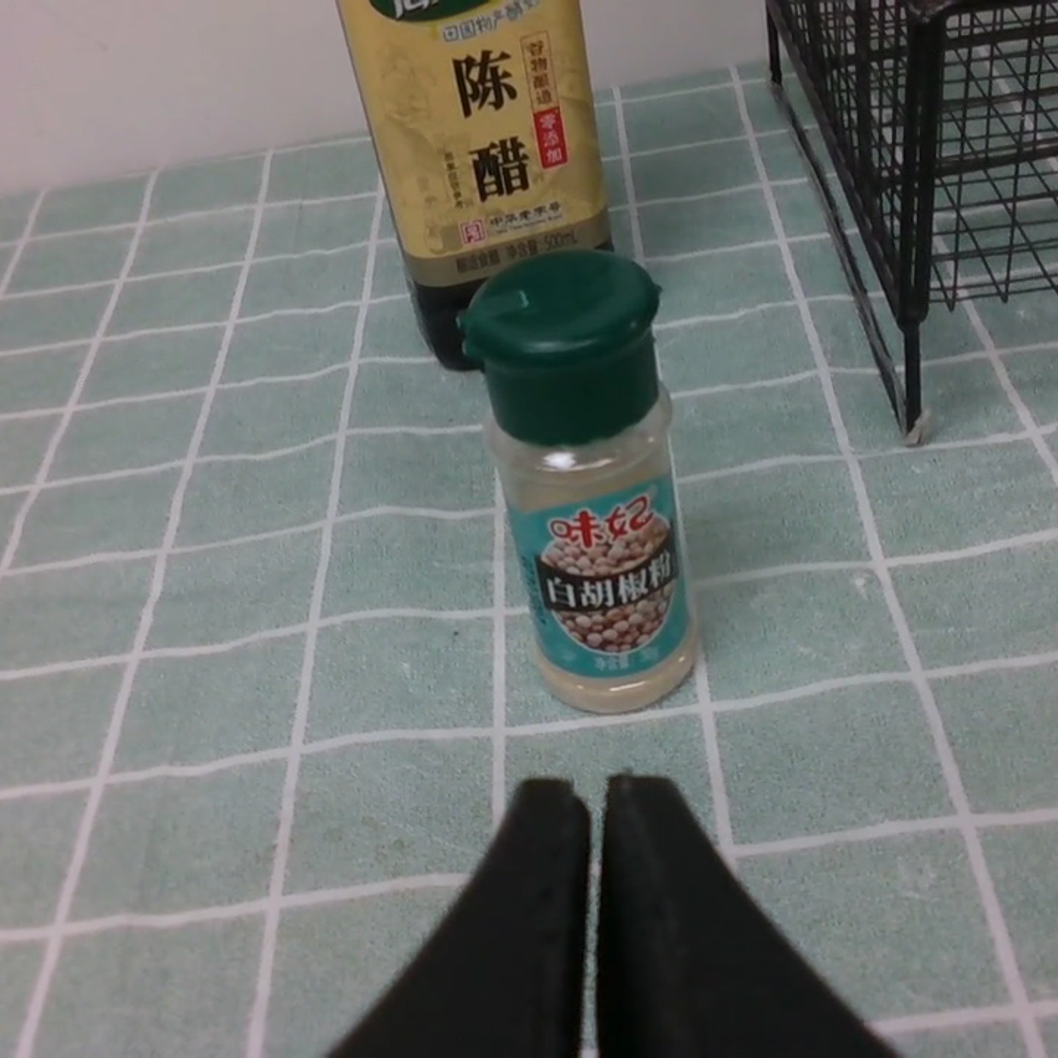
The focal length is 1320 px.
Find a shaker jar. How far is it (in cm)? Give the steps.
Position in the image: (597, 487)
Edge pixels: (503, 491), (672, 473)
Apparent size = √((672 − 503)² + (491 − 473)²) = 170 px
True size ≈ 3.5 cm
Distance from the camera = focal length × true size ÷ apparent size = 1320 × 3.5 ÷ 170 = 27.2 cm
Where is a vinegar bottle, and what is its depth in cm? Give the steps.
Position in the image: (485, 132)
Edge pixels: (384, 190), (599, 136)
Apparent size = √((599 − 384)² + (190 − 136)²) = 222 px
True size ≈ 6.4 cm
Distance from the camera = focal length × true size ÷ apparent size = 1320 × 6.4 ÷ 222 = 38.1 cm
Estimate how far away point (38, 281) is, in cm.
50.4
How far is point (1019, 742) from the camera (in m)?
0.28
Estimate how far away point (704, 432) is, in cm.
37.8
